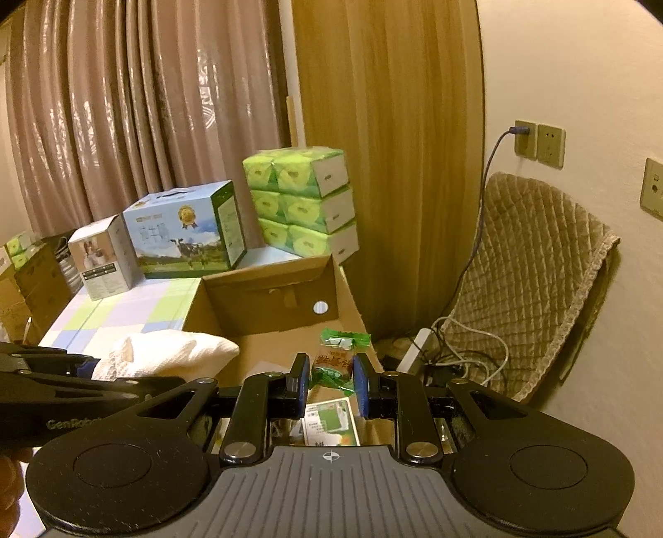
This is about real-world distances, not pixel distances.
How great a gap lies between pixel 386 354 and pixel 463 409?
823 millimetres

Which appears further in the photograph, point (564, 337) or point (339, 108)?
point (339, 108)

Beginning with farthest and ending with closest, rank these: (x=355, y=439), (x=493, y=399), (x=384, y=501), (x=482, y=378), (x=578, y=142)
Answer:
(x=482, y=378) → (x=578, y=142) → (x=355, y=439) → (x=493, y=399) → (x=384, y=501)

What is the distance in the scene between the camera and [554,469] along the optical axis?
0.042 metres

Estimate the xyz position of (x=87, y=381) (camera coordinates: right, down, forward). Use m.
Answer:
(-0.121, 0.047, 0.114)

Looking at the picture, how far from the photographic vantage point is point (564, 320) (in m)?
0.466

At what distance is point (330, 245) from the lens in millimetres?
655

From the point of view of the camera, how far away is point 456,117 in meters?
0.694

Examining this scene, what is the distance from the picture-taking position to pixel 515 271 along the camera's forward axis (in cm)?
63.3

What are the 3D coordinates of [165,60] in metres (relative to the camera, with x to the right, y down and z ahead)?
(-0.805, -1.111, 1.060)

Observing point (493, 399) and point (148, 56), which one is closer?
point (493, 399)

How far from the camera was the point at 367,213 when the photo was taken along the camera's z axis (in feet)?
2.634

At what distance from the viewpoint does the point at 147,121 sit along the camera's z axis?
1.200 meters

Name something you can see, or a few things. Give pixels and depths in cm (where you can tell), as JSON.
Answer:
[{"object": "green-and-white carton", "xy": [330, 420], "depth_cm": 31.1}, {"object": "small green-and-brown snack packet", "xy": [335, 364]}, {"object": "small white box", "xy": [104, 263], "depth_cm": 63.6}]

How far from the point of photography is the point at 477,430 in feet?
0.197

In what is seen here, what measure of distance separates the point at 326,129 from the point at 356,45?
23.3 centimetres

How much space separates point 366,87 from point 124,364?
740 mm

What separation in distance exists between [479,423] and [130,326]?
69.6 centimetres
